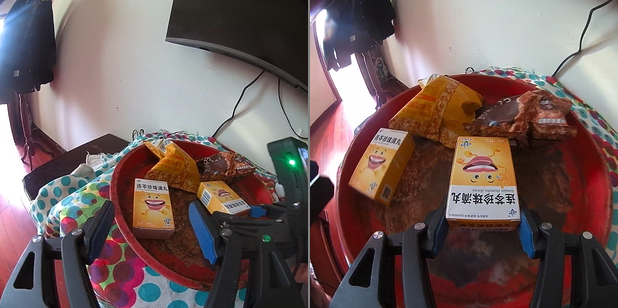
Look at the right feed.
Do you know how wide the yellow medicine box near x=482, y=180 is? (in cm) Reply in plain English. Roughly 5.0 cm.
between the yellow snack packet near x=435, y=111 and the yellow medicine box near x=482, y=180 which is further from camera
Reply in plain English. The yellow snack packet is deeper.
